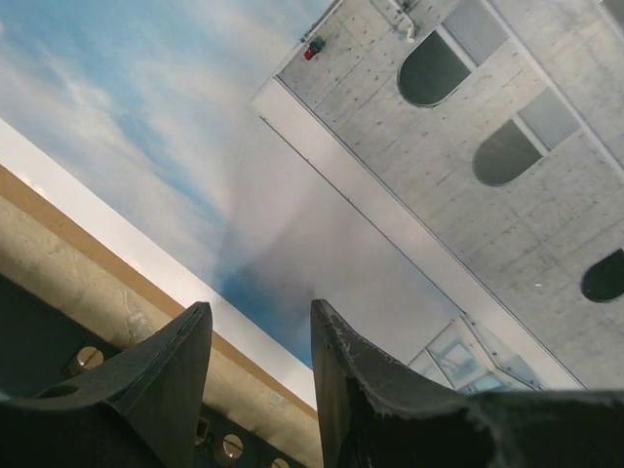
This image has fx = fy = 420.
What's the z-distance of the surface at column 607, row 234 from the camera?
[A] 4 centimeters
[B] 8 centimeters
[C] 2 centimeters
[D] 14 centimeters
D
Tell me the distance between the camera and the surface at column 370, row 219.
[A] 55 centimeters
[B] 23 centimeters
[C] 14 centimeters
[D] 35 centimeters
C
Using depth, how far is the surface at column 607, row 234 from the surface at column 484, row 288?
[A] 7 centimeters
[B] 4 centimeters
B
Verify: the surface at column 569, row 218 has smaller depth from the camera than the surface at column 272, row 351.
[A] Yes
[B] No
A
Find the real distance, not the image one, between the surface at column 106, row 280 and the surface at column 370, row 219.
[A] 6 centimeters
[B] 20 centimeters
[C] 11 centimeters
C
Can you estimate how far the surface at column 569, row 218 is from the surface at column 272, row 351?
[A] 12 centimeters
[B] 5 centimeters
A
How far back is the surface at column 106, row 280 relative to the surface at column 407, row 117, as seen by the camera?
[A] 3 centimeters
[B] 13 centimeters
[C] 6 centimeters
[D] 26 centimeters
A
